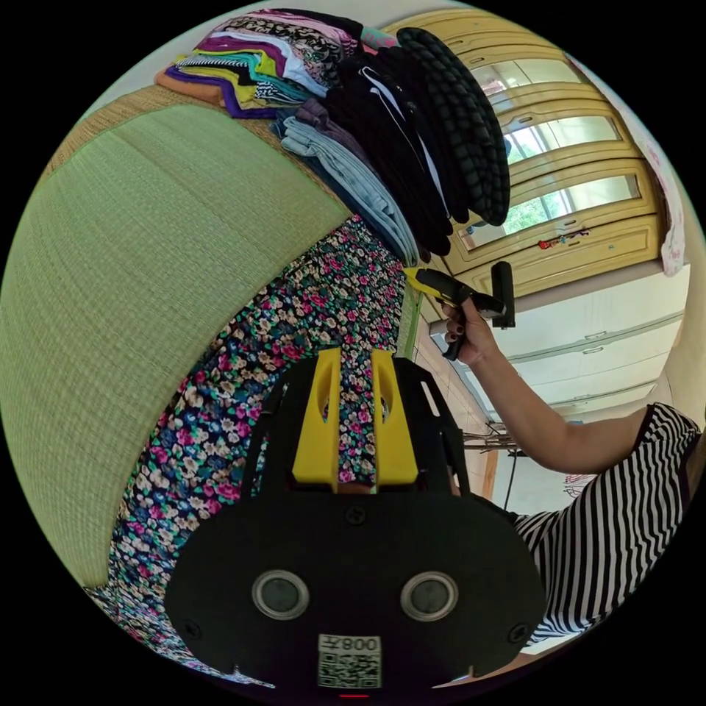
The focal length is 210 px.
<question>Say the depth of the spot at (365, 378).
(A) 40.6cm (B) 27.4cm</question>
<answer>B</answer>
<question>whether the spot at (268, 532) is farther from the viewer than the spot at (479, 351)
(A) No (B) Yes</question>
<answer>A</answer>
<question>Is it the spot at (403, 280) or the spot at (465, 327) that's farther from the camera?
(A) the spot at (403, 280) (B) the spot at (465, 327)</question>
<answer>A</answer>
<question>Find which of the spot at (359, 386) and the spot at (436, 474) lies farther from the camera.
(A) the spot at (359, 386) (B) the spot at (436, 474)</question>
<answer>A</answer>
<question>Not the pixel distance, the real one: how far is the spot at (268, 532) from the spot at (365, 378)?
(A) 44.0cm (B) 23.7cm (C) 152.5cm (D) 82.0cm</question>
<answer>B</answer>
